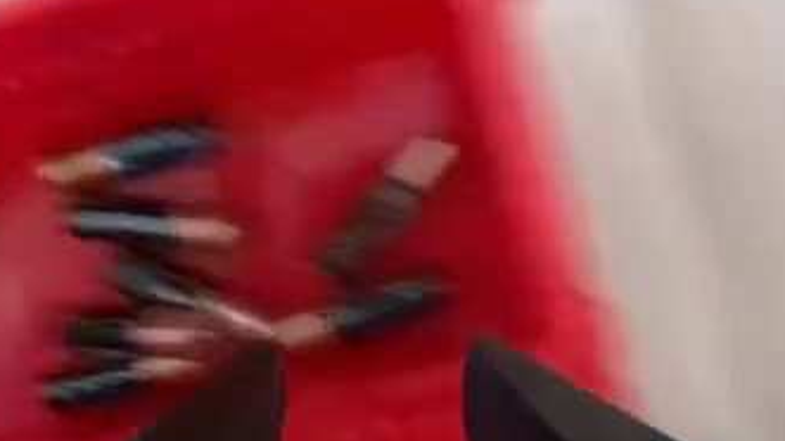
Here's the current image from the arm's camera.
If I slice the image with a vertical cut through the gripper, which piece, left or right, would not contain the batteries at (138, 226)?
Right

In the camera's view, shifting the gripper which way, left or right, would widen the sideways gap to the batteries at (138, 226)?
Right

